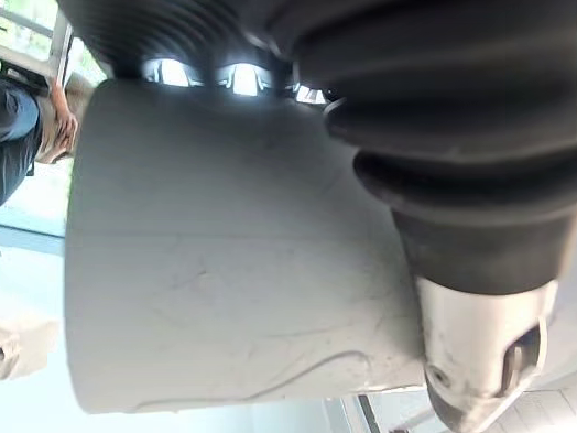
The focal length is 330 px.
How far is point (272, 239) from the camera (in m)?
0.075
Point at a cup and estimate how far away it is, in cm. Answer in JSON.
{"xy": [228, 260], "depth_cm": 7.4}
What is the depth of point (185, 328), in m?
0.073
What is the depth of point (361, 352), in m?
0.082
